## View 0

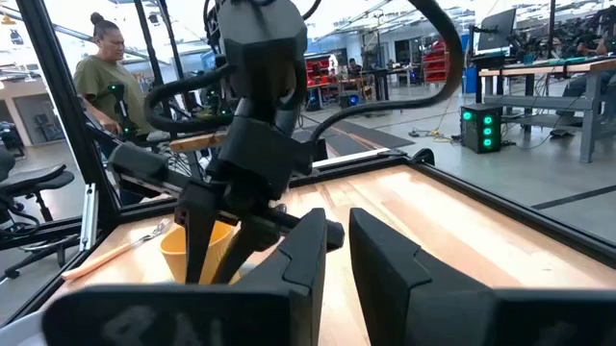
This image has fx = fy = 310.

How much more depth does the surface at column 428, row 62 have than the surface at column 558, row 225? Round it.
19 feet
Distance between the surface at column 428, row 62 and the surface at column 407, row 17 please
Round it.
3 feet
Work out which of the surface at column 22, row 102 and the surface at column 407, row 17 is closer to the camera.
the surface at column 22, row 102
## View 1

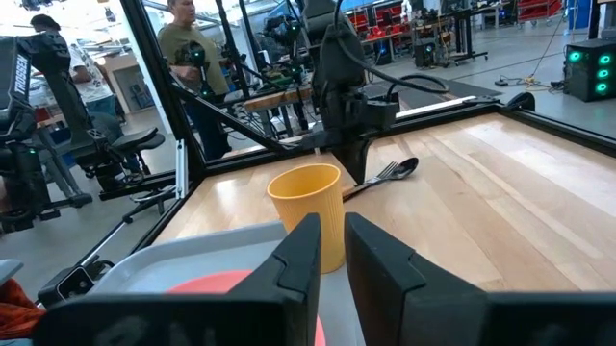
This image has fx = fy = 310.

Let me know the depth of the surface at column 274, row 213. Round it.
2 feet
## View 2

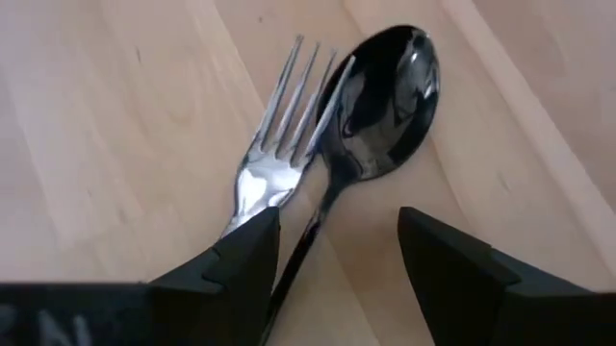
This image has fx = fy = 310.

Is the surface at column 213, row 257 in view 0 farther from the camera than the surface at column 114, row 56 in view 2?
yes
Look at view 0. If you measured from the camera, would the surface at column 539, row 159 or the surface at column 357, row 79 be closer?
the surface at column 539, row 159
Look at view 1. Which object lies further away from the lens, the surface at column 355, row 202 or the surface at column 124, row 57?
the surface at column 124, row 57
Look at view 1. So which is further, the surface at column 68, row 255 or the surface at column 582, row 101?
the surface at column 582, row 101
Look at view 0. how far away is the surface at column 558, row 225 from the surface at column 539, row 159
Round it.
12 feet
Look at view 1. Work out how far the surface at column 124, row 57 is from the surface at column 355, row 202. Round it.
19 feet
